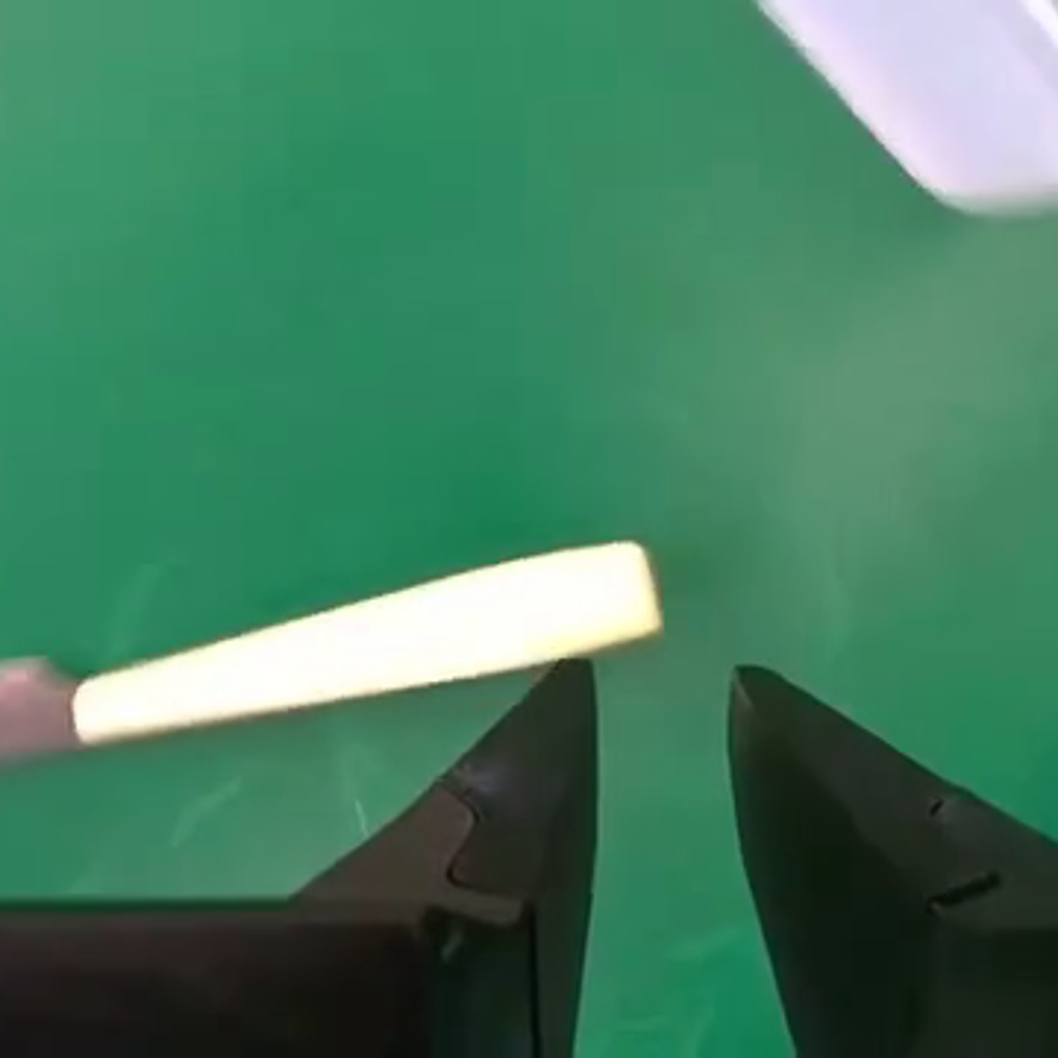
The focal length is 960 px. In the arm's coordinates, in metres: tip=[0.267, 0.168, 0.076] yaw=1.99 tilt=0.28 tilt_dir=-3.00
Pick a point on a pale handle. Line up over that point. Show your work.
Pale handle: at (515, 615)
Spot straight below the gripper: (605, 610)
Error right in the image ≈ -0.017 m
Error up in the image ≈ 0.000 m
Image right, in the arm's axes = (cos(yaw), sin(yaw)) = (cos(1.99), sin(1.99)) = (-0.407, 0.913)
Image up, in the arm's axes = (-sin(yaw), cos(yaw)) = (-0.913, -0.407)
Move = error right * image right + error up * image up = -0.017 * (-0.407, 0.913) + 0.000 * (-0.913, -0.407) = (0.007, -0.016) m
New position = tip + move = (0.267, 0.168) + (0.007, -0.016) = (0.274, 0.152) m
Distance to move = sqrt(0.007^2 + (-0.016)^2) = 0.017 m
Lined up already (within 0.02 m)? 0.017 < 0.02, so yes
